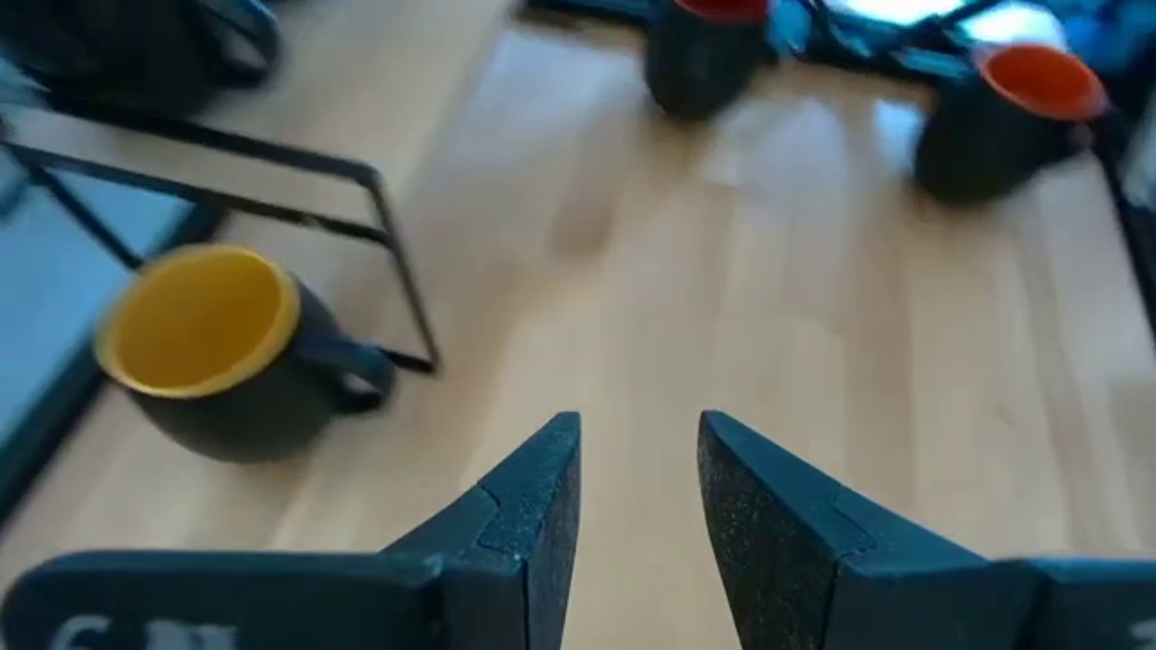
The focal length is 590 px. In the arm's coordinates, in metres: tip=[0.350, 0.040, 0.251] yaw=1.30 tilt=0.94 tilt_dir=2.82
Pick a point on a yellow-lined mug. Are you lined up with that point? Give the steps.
Yellow-lined mug: at (226, 351)
Going straight down, the gripper lands at: (572, 620)
Error right in the picture ≈ -0.203 m
Error up in the picture ≈ 0.129 m
Picture right, in the arm's axes = (cos(yaw), sin(yaw)) = (cos(1.30), sin(1.30)) = (0.267, 0.964)
Picture up, in the arm's axes = (-sin(yaw), cos(yaw)) = (-0.964, 0.267)
Move = error right × picture right + error up × picture up = -0.203 × (0.267, 0.964) + 0.129 × (-0.964, 0.267) = (-0.179, -0.161) m
Goal = tip + move = (0.350, 0.040) + (-0.179, -0.161) = (0.171, -0.121) m
Length of the move = √((-0.179)² + (-0.161)²) = 0.241 m
Lined up (within 0.02 m)? 0.241 ≥ 0.02, so no
